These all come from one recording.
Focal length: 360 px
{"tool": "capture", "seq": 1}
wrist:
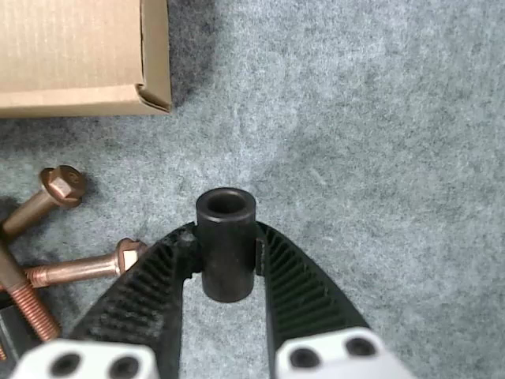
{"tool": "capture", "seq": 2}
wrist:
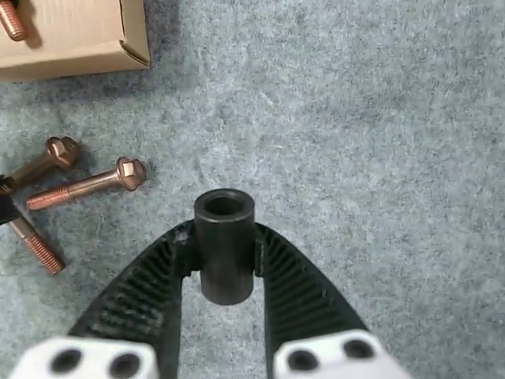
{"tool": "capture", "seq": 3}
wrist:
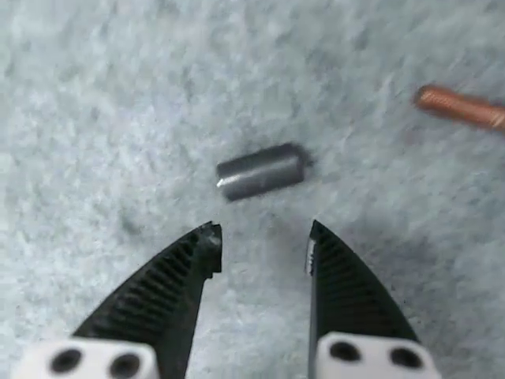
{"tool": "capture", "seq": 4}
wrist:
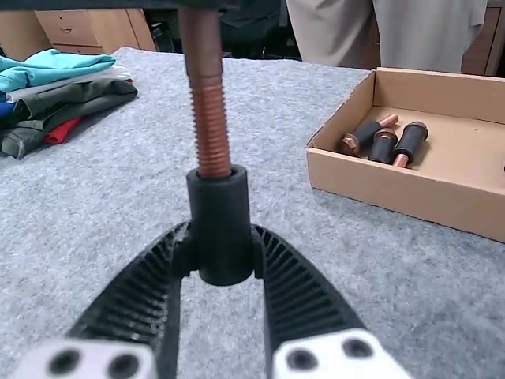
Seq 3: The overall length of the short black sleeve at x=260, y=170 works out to 1.7 inches.
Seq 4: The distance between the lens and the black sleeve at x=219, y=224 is 4.5 inches.
